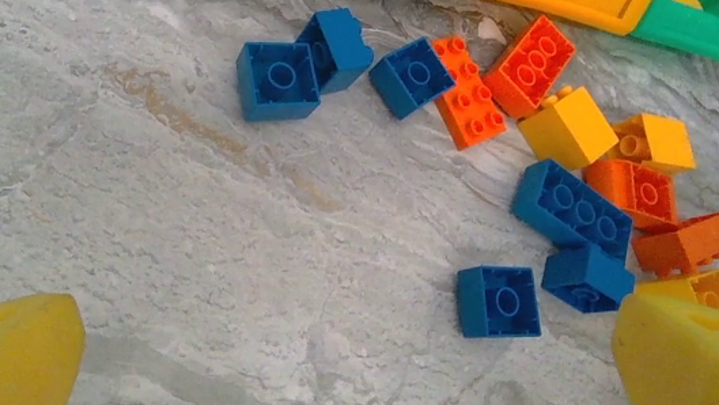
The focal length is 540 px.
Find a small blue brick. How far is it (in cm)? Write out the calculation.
Position in the image: (273, 69)
Edge pixels: (237, 82), (315, 78)
Size in pixels = sqrt((315 - 237)^2 + (82 - 78)^2) = 78 px
Real size ≈ 3.6 cm
Distance from the camera = focal length * real size / size in pixels = 540 * 3.6 / 78 = 24.9 cm
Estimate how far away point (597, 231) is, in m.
0.287
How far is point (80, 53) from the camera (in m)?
0.233
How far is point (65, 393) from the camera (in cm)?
9.0
